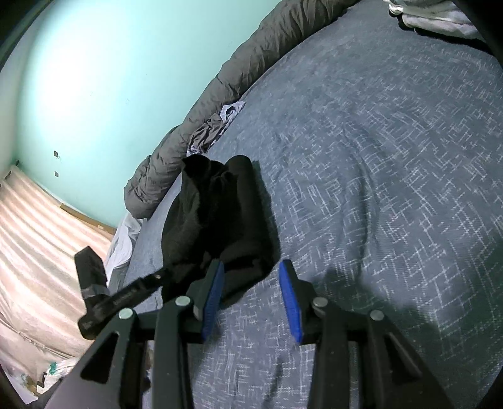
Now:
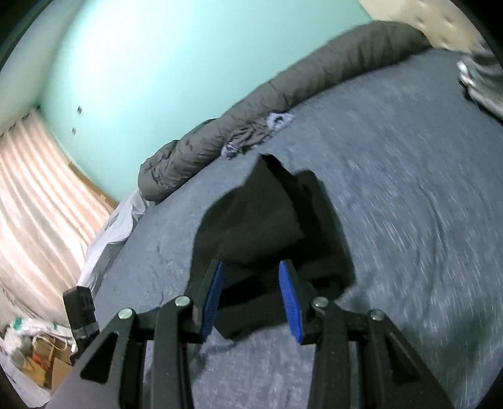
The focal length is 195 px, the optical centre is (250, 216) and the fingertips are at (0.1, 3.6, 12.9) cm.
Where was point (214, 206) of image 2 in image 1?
[171, 213]
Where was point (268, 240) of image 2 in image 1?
[184, 237]
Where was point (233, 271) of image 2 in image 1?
[180, 268]
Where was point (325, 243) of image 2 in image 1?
[245, 223]
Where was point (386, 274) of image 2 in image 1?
[309, 242]
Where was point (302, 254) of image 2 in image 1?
[223, 239]
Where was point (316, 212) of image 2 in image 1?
[238, 195]
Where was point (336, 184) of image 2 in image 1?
[268, 160]
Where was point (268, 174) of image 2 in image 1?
[185, 175]
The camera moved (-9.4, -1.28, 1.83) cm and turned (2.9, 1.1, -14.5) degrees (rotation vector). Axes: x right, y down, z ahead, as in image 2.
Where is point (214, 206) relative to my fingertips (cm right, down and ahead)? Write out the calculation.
Match in image 1: (171, 213)
Lens distortion: too large to triangulate
Depth ≈ 32.8 cm
Right of the camera = (x - centre x) · depth / focal length = (214 - 250) · 32.8 / 195 = -6.1 cm
Down from the camera = (y - centre y) · depth / focal length = (206 - 216) · 32.8 / 195 = -1.7 cm
Offset = (right, down, depth) - fingertips = (-6.1, -1.7, 32.8) - (0.1, 3.6, 12.9) = (-6.2, -5.3, 19.9) cm
If I closed now, would that point be between the fingertips? no
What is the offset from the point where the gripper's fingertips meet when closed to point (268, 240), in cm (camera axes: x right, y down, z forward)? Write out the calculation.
Match in image 1: (184, 237)
Lens distortion: small
With the camera's turn undone = (184, 237) rotated by (-2.9, -1.1, 14.5) degrees = (175, 229)
Parallax in x = 175 - 268 = -93 px
Pixels from centre = 175 - 250 = -75 px
Depth = (focal length · move right - pixels from centre · move ahead) / parallax = (195 · (-9.4) - (-75) · 1.83) / (-93) = (-1833 - (-137.25)) / (-93) = -1695.75 / (-93) = 18.2 cm
Right of the camera = (x - centre x) · depth / focal length = (268 - 250) · 18.2 / 195 = 1.7 cm
Down from the camera = (y - centre y) · depth / focal length = (240 - 216) · 18.2 / 195 = 2.2 cm
Offset = (right, down, depth) - fingertips = (1.7, 2.2, 18.2) - (0.1, 3.6, 12.9) = (1.6, -1.4, 5.3) cm
If I closed now, would that point be between the fingertips? no
